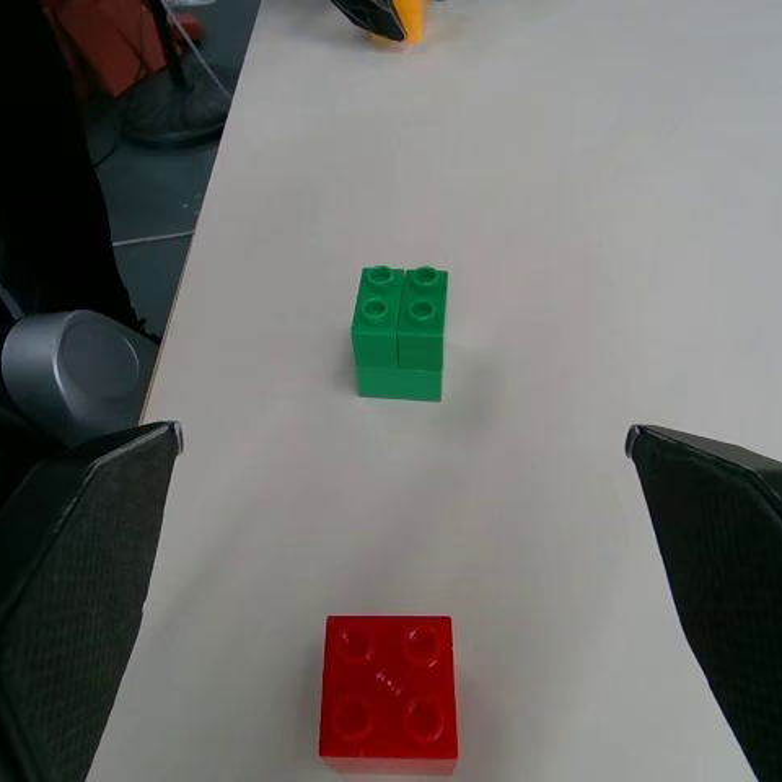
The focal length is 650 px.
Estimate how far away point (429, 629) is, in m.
0.149
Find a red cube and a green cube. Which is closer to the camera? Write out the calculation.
Red cube: pixel (391, 711), depth ≈ 14.1 cm
Green cube: pixel (401, 331), depth ≈ 20.6 cm
Comparison: 14.1 < 20.6
Answer: red cube
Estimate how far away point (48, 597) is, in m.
0.060
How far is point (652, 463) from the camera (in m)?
0.094
